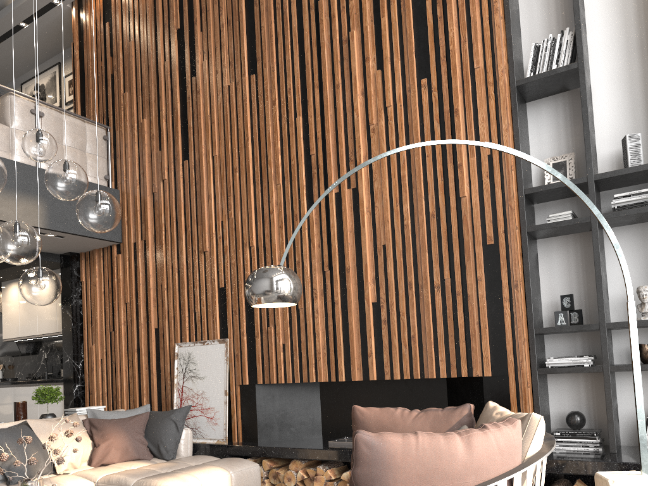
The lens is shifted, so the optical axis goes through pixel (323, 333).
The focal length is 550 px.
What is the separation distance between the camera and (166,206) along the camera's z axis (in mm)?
5847

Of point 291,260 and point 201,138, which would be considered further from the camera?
point 201,138

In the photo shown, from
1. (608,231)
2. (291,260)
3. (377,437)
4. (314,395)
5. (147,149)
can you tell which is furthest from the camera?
(147,149)

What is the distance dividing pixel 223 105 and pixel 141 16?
1.76m

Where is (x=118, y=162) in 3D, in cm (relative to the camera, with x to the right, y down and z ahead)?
(-234, -193, 629)

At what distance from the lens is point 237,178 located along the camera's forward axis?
532 cm

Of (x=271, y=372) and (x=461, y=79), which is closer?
(x=461, y=79)

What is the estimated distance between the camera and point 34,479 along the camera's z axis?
9.78ft

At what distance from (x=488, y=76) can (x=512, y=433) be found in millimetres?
2916

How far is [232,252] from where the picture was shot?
5345 mm

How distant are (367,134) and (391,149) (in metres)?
0.28

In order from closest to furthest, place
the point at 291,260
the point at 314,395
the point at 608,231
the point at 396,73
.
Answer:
the point at 608,231 < the point at 396,73 < the point at 291,260 < the point at 314,395

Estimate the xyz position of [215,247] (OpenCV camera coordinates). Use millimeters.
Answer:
(-1074, -845, 5480)

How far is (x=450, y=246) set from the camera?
4.19 m

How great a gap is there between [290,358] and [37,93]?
6.22m

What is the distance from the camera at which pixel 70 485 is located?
13.6 ft

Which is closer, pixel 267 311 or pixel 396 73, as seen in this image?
pixel 396 73

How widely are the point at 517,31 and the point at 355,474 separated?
3.87 metres

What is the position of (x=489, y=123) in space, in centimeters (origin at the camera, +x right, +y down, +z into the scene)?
(121, -154, 405)

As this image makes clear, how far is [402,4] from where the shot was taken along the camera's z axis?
4433mm

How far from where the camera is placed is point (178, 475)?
13.5 feet

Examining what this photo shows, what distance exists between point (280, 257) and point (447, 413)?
96.4 inches

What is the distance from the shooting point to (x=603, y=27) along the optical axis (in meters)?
4.10
